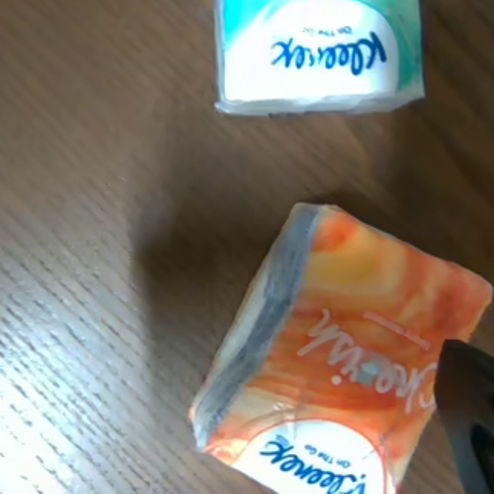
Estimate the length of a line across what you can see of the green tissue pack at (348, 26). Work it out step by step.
True span ≈ 5.3 cm
Endpoints: (215, 30), (423, 24)
Span in pixels = sqrt((423 - 215)^2 + (30 - 24)^2) = 208 px
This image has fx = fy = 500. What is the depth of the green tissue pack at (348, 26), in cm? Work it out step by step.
Depth = focal length * true span / span in pixels = 500 * 5.3 / 208 = 12.7 cm
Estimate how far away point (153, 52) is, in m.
0.153
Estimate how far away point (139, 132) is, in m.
0.152
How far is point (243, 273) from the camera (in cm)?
15.3
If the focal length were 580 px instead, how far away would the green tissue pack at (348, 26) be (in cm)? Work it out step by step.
Depth = focal length * true span / span in pixels = 580 * 5.3 / 208 = 14.8 cm
